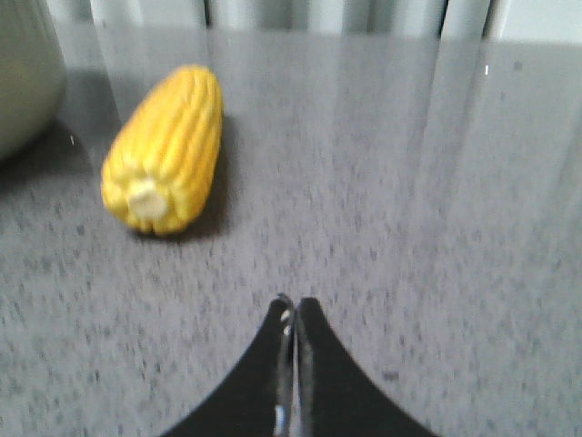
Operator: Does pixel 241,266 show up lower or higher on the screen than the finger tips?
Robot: Higher.
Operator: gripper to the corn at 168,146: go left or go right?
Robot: Left.
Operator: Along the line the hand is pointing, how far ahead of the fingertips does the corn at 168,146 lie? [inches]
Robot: ~4.5 inches.
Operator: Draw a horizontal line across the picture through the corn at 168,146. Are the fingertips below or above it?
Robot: Below.
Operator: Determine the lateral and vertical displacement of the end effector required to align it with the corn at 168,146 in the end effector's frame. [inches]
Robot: Left 2.3 inches, up 0.9 inches.
